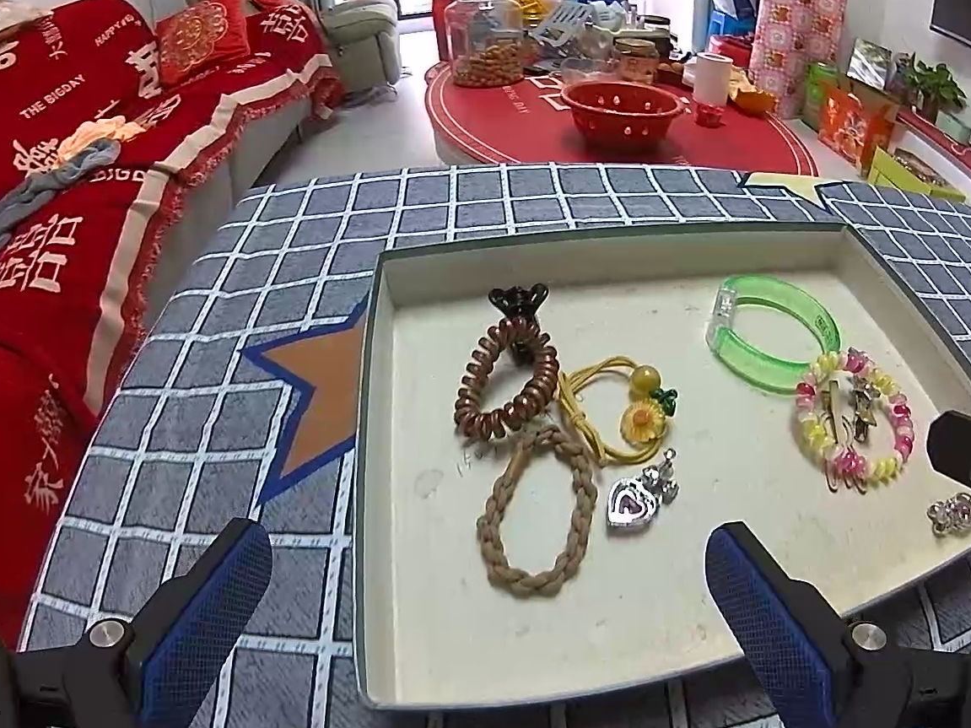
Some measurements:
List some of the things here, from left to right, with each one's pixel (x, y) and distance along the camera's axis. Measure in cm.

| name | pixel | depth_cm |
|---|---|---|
| brown coil hair tie | [475, 423] | 20.2 |
| red plastic basket | [617, 115] | 61.4 |
| silver heart pendant | [631, 505] | 18.1 |
| clear plastic jar | [638, 59] | 89.5 |
| yellow flower hair tie | [644, 425] | 20.2 |
| green bangle | [764, 371] | 21.5 |
| colorful beaded bracelet | [840, 462] | 18.0 |

